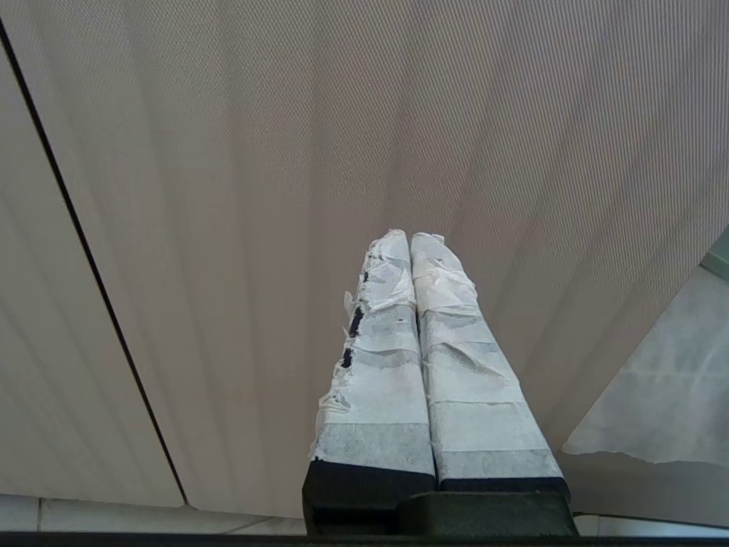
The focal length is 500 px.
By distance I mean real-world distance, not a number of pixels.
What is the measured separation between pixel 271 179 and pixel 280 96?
2.10 inches

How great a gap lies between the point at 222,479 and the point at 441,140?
0.503 m

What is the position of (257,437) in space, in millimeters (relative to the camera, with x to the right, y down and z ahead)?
(-112, 173, 519)

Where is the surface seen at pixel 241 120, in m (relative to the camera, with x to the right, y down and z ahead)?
(-0.068, -0.085, 0.276)

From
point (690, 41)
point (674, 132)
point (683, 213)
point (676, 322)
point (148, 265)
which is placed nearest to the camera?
point (690, 41)

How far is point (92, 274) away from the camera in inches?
14.49

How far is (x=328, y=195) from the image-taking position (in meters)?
0.307

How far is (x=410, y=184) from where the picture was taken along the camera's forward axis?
0.980 ft

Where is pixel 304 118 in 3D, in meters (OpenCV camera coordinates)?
(-0.033, -0.086, 0.274)

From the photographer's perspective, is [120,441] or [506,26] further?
[120,441]

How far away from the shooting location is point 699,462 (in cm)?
54.9

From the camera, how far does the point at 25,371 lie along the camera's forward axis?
466 millimetres

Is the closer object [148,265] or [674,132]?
[674,132]

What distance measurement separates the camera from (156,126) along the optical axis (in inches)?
11.10

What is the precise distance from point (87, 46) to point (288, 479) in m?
0.493

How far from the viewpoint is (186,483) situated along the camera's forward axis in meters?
0.615

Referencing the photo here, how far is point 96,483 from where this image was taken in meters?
0.635

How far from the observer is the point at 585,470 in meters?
0.579

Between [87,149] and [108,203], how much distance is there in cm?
3.9

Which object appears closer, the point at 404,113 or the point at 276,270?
the point at 404,113

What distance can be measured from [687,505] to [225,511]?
0.600 m

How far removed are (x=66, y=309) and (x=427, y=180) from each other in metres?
0.308

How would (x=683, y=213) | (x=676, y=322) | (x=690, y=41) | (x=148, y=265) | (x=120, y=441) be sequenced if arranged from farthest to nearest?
(x=120, y=441), (x=676, y=322), (x=148, y=265), (x=683, y=213), (x=690, y=41)
